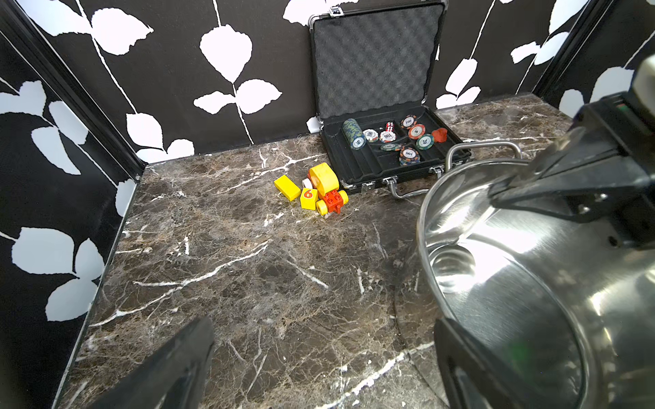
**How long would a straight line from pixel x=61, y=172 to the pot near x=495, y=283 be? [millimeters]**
753 millimetres

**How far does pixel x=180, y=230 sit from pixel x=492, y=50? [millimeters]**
859 millimetres

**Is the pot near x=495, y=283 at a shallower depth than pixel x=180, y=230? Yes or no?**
yes

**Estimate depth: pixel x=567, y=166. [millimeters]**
172 millimetres

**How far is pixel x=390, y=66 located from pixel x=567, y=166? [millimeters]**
457 millimetres

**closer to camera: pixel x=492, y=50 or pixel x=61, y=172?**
pixel x=61, y=172

